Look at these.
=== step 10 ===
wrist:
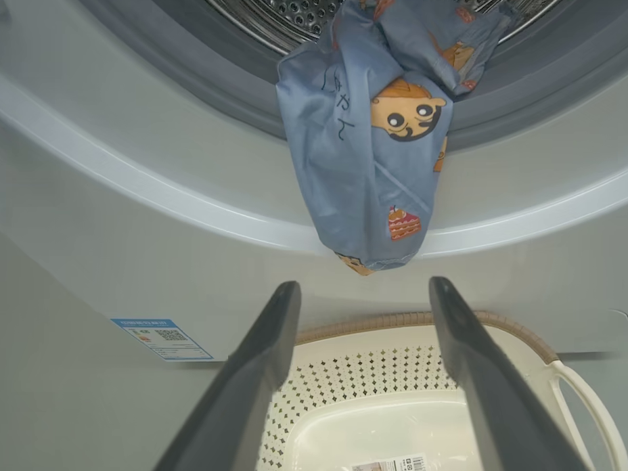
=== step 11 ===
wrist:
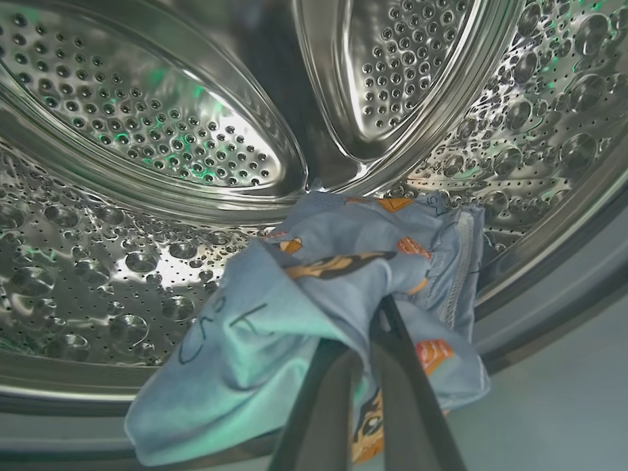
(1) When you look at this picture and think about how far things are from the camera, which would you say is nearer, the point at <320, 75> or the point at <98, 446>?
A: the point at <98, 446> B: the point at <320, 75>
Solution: A: the point at <98, 446>
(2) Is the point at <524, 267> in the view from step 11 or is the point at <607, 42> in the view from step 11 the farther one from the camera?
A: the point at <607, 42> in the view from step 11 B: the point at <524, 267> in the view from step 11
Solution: A: the point at <607, 42> in the view from step 11
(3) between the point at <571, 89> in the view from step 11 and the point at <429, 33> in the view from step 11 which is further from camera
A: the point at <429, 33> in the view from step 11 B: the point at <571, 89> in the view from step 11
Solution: A: the point at <429, 33> in the view from step 11
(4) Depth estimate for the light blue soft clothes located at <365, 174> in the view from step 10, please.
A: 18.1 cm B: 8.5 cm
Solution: A: 18.1 cm
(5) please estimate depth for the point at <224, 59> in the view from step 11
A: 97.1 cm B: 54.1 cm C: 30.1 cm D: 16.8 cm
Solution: C: 30.1 cm
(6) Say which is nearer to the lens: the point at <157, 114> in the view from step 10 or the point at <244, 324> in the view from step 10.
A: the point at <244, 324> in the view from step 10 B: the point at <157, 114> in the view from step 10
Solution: B: the point at <157, 114> in the view from step 10
